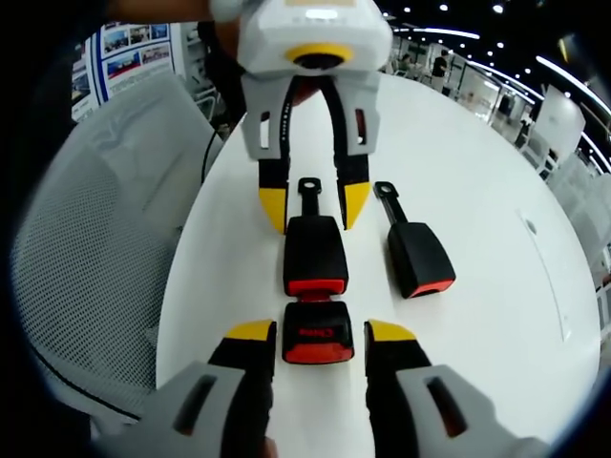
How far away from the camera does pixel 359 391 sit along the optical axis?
0.12 meters

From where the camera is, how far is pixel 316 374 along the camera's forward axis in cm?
12.5

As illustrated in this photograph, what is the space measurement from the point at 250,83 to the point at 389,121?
416mm

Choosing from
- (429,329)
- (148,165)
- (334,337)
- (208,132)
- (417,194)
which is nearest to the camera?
(334,337)

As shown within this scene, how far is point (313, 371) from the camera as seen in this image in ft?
0.41

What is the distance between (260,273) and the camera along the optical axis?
0.572 ft

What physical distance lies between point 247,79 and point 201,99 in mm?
1974

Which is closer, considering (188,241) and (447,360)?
(447,360)

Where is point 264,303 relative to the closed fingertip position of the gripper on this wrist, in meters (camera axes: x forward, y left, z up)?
(0.032, 0.043, 0.003)

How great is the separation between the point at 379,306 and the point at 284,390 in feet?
0.34

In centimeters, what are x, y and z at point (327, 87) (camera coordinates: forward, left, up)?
(11.2, -1.1, 10.0)

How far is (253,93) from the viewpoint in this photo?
0.10m

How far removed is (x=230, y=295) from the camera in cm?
16.0

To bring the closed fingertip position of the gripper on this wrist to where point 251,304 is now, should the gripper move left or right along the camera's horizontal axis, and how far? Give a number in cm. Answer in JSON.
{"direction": "left", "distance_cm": 5.5}

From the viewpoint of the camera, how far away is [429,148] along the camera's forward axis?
1.107 ft

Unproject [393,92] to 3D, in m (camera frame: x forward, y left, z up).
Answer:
(0.663, -0.353, 0.613)

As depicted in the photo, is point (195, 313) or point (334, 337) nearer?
point (334, 337)

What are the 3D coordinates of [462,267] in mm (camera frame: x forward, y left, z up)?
(180, -170, -39)

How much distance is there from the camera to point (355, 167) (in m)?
0.14

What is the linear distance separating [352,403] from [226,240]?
0.617 feet

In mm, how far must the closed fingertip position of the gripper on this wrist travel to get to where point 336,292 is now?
34

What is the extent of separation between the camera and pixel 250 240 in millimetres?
195

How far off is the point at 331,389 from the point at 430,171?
13.11 inches

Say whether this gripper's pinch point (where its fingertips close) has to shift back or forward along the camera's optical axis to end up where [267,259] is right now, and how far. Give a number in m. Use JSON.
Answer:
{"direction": "forward", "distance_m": 0.058}

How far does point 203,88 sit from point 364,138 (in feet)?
7.92

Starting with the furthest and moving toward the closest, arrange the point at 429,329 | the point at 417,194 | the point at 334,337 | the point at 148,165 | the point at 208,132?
1. the point at 208,132
2. the point at 417,194
3. the point at 148,165
4. the point at 429,329
5. the point at 334,337

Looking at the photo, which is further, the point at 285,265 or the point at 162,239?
the point at 162,239
